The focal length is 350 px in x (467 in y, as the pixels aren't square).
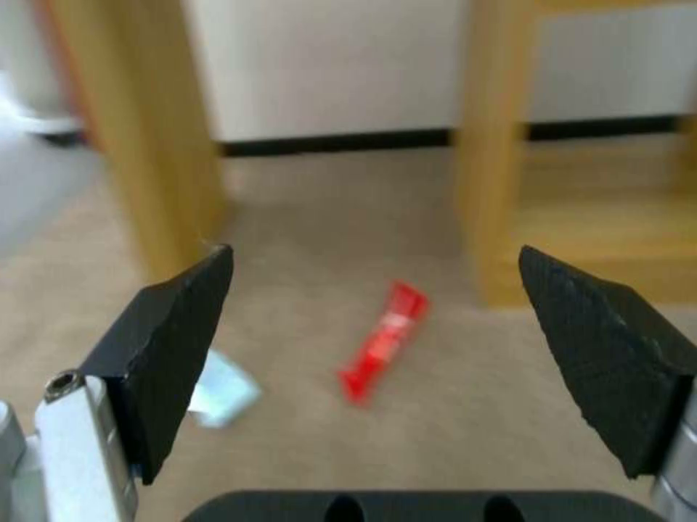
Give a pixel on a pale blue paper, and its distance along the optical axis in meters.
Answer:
[221, 388], 0.600 meters

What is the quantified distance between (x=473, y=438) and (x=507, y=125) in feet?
1.212

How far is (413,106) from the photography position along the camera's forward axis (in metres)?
1.180

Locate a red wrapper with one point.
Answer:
[384, 338]

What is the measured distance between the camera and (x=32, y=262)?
93.0cm

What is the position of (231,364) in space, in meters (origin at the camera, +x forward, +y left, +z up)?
(0.651, 0.215, -0.144)

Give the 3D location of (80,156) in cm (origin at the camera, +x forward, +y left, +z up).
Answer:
(142.3, 108.7, 31.9)

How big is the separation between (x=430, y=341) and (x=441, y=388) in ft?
0.268

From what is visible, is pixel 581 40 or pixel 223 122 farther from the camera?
pixel 223 122

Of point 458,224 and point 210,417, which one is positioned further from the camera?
point 458,224

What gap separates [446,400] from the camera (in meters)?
0.567

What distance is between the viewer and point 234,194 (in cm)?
110.2

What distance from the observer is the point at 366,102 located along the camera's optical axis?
46.69 inches

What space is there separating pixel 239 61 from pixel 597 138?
1.189 meters

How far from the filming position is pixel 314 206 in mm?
1014

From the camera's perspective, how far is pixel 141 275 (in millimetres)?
857

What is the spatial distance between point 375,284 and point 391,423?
0.267 metres

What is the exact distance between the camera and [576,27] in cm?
101.5

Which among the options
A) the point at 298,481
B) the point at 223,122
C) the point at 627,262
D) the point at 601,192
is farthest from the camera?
the point at 223,122
